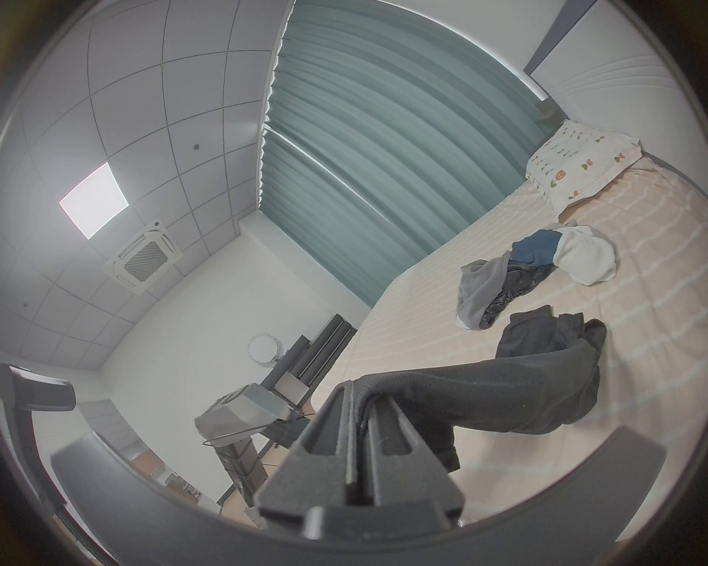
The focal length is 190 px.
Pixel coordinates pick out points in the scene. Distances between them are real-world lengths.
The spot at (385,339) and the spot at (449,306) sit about 0.44 m from each other.
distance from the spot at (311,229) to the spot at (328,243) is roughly 0.34 m
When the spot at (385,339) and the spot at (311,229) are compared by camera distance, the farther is the spot at (311,229).
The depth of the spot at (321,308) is 3.30 m.
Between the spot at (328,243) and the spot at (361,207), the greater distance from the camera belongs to the spot at (328,243).
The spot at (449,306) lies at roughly 0.76 m from the camera.
